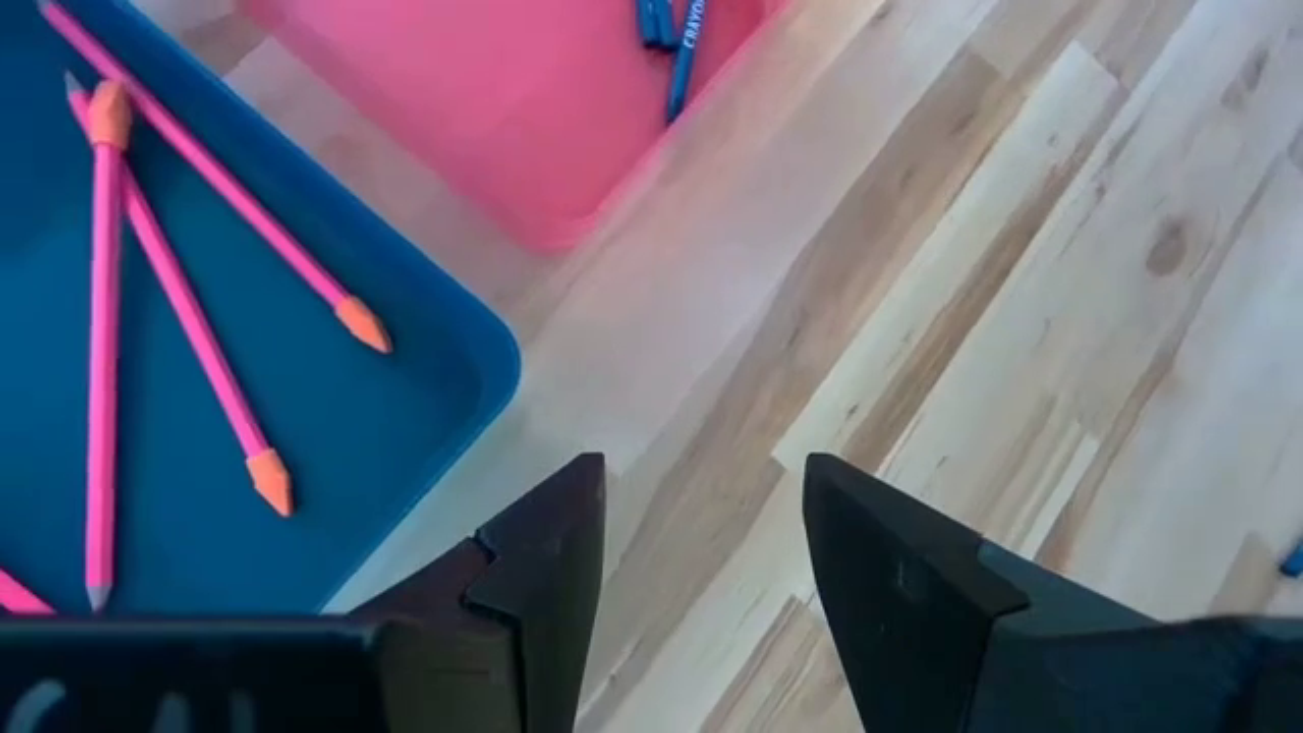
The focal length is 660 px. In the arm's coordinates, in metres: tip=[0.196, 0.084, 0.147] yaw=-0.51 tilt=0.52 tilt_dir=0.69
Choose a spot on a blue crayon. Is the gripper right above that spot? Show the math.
Blue crayon: at (685, 58)
Spot straight below the gripper: (601, 473)
Gap right in the image ≈ 0.033 m
Gap up in the image ≈ 0.178 m
Image right, in the arm's axes = (cos(yaw), sin(yaw)) = (cos(-0.51), sin(-0.51)) = (0.873, -0.488)
Image up, in the arm's axes = (-sin(yaw), cos(yaw)) = (0.488, 0.873)
Move = gap right * image right + gap up * image up = 0.033 * (0.873, -0.488) + 0.178 * (0.488, 0.873) = (0.116, 0.139) m
Goal = tip + move = (0.196, 0.084) + (0.116, 0.139) = (0.312, 0.223) m
Distance to move = sqrt(0.116^2 + 0.139^2) = 0.181 m
Lined up (within 0.02 m)? 0.181 >= 0.02, so no
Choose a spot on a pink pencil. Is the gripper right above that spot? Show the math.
Pink pencil: at (355, 314)
Spot straight below the gripper: (601, 473)
Gap right in the image ≈ -0.094 m
Gap up in the image ≈ 0.058 m
Image right, in the arm's axes = (cos(yaw), sin(yaw)) = (cos(-0.51), sin(-0.51)) = (0.873, -0.488)
Image up, in the arm's axes = (-sin(yaw), cos(yaw)) = (0.488, 0.873)
Move = gap right * image right + gap up * image up = -0.094 * (0.873, -0.488) + 0.058 * (0.488, 0.873) = (-0.054, 0.097) m
Goal = tip + move = (0.196, 0.084) + (-0.054, 0.097) = (0.142, 0.181) m
Distance to move = sqrt((-0.054)^2 + 0.097^2) = 0.111 m
Lined up (within 0.02 m)? 0.111 >= 0.02, so no
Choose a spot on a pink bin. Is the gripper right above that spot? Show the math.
Pink bin: at (514, 88)
Spot straight below the gripper: (601, 473)
Gap right in the image ≈ -0.039 m
Gap up in the image ≈ 0.160 m
Image right, in the arm's axes = (cos(yaw), sin(yaw)) = (cos(-0.51), sin(-0.51)) = (0.873, -0.488)
Image up, in the arm's axes = (-sin(yaw), cos(yaw)) = (0.488, 0.873)
Move = gap right * image right + gap up * image up = -0.039 * (0.873, -0.488) + 0.160 * (0.488, 0.873) = (0.044, 0.159) m
Goal = tip + move = (0.196, 0.084) + (0.044, 0.159) = (0.240, 0.243) m
Distance to move = sqrt(0.044^2 + 0.159^2) = 0.165 m
Lined up (within 0.02 m)? 0.165 >= 0.02, so no
